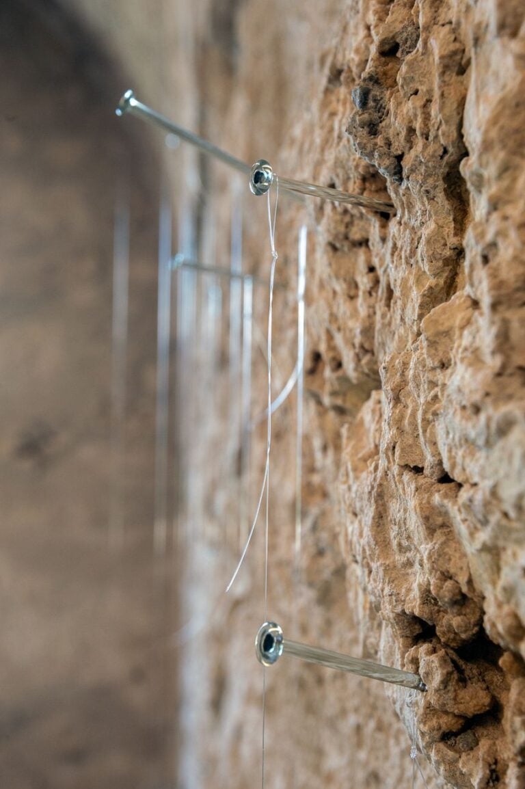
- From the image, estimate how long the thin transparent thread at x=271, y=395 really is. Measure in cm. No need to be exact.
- Looks like 13cm.
